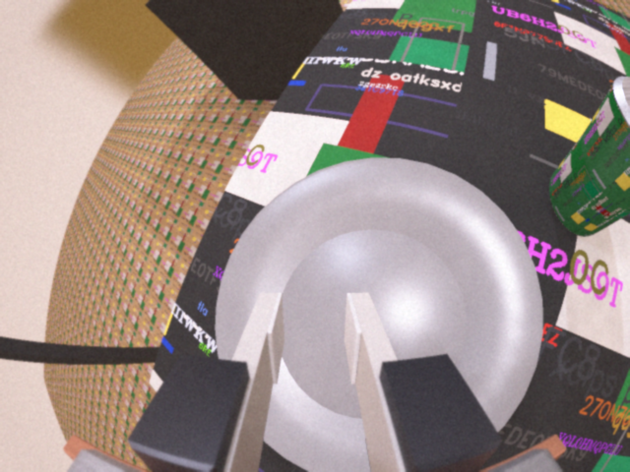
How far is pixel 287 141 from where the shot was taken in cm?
27.3

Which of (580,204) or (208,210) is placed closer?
(580,204)

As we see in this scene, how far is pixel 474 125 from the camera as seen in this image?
0.646 ft

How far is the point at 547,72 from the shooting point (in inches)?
6.76

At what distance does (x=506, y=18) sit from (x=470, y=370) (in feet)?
1.468

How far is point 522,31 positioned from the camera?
193 millimetres

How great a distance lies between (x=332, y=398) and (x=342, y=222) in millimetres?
146

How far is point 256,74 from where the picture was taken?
1.215m

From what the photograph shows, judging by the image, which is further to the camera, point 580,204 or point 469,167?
point 469,167

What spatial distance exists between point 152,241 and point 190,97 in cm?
134.4

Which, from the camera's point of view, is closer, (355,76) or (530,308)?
(530,308)

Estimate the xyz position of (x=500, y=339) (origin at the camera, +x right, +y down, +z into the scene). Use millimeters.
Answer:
(129, 72, 139)

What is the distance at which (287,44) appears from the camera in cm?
94.9

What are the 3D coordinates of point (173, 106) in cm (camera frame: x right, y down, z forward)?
(-135.8, -124.5, 203.7)

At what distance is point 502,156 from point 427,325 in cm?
15.9

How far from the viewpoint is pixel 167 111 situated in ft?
6.761

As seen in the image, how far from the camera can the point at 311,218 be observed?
22.2 centimetres

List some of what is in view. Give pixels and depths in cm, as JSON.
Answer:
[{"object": "plate", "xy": [413, 278], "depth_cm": 18.4}, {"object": "can", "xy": [586, 173], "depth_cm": 9.7}]
